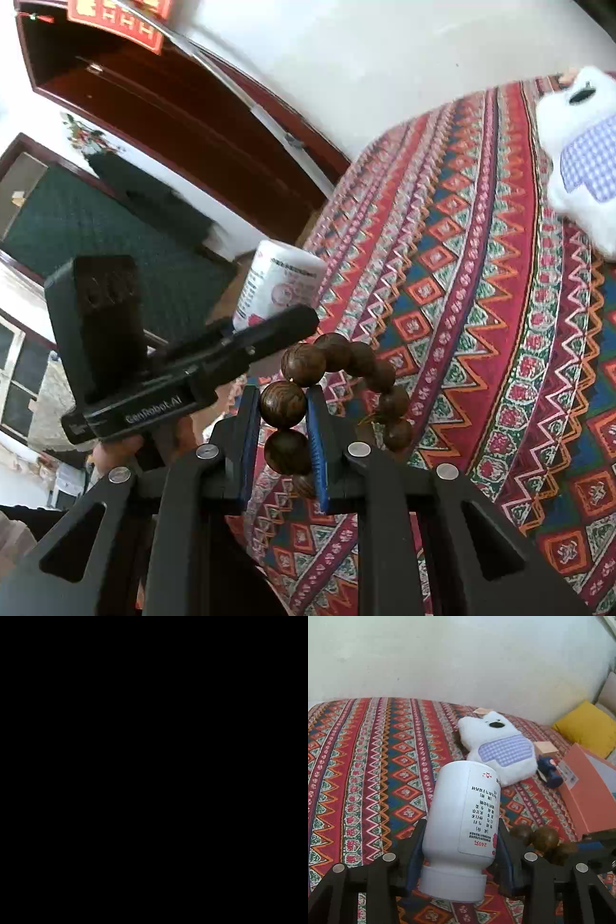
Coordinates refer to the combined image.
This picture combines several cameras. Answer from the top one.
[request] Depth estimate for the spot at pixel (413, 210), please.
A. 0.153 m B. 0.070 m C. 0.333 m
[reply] C
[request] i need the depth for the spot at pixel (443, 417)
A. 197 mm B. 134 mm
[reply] A
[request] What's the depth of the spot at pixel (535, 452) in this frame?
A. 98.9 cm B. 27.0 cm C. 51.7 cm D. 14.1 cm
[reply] D
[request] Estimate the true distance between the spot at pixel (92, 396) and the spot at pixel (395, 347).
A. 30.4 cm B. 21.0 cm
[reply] B
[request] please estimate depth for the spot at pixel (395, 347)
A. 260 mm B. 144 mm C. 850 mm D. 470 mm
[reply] A
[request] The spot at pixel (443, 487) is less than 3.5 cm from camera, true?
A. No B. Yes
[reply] A
